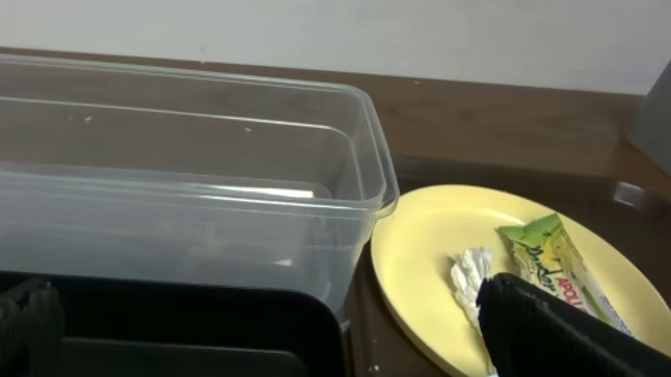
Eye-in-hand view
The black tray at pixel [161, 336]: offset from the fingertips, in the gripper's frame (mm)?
Left by 59 millimeters, then down by 142 millimeters, then forward by 112 millimeters.
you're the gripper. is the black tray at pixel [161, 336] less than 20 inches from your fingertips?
Yes.
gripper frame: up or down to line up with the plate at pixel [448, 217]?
Down.
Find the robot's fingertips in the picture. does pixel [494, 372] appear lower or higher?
Lower.
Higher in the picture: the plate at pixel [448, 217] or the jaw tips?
The plate at pixel [448, 217].
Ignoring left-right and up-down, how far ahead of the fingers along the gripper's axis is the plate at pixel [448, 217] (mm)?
228 millimeters.
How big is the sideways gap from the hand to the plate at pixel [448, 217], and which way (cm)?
Right by 14.4 centimeters.
